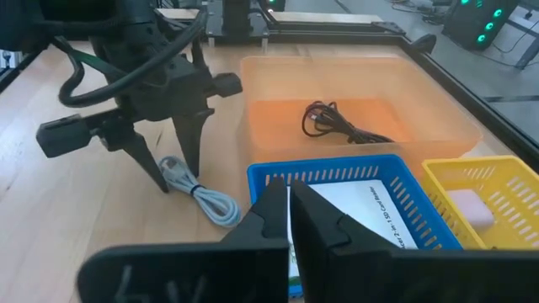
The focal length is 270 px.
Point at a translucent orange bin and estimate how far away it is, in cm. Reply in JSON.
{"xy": [393, 102], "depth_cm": 43.0}
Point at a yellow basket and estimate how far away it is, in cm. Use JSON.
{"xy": [500, 178], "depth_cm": 28.8}
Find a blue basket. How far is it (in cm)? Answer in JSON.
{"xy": [382, 167], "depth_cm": 27.6}
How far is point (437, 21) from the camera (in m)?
3.38
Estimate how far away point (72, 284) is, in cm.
21.5
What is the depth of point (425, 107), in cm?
37.0
